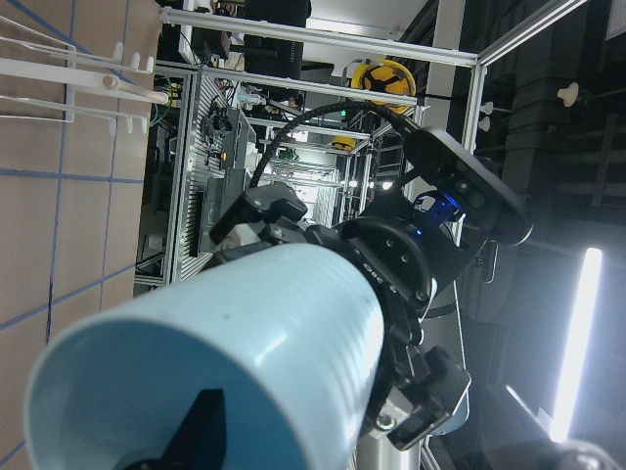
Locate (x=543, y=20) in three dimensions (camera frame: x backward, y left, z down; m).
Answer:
(-0.973, -0.490, -0.466)

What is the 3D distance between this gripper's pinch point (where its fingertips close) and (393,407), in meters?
0.046

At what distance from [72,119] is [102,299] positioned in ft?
1.475

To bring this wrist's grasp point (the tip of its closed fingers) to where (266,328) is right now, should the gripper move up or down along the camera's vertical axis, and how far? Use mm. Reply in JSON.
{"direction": "up", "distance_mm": 34}

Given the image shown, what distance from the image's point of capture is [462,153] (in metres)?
0.262

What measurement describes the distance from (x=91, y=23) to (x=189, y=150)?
994mm

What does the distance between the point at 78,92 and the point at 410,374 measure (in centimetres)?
87.6

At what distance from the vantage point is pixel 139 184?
1.258 metres

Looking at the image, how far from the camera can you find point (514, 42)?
111.0 centimetres

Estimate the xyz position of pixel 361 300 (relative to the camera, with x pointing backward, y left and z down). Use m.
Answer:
(-0.176, -0.018, 0.025)

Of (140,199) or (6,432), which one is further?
(140,199)

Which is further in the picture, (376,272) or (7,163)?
(7,163)

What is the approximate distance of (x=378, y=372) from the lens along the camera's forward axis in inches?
8.13

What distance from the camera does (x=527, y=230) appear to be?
0.813ft

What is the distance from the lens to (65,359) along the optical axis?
13.2 centimetres

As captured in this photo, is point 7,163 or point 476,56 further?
point 476,56

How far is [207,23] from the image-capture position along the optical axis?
1270mm

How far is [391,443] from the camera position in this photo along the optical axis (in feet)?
0.638

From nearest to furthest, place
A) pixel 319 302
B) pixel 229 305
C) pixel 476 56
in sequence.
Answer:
pixel 229 305, pixel 319 302, pixel 476 56

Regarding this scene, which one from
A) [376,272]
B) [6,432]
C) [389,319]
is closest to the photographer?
[389,319]

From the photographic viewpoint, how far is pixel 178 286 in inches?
5.49

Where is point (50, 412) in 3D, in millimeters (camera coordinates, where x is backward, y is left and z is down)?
(-130, 76, 51)

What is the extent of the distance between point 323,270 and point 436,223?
5.19 inches

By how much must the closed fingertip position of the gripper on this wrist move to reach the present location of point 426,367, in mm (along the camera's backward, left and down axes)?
(-66, -43, 8)

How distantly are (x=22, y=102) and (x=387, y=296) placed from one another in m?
0.699

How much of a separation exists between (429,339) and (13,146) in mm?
665

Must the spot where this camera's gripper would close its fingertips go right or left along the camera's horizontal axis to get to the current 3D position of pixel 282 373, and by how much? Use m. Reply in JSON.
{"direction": "left", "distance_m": 0.020}
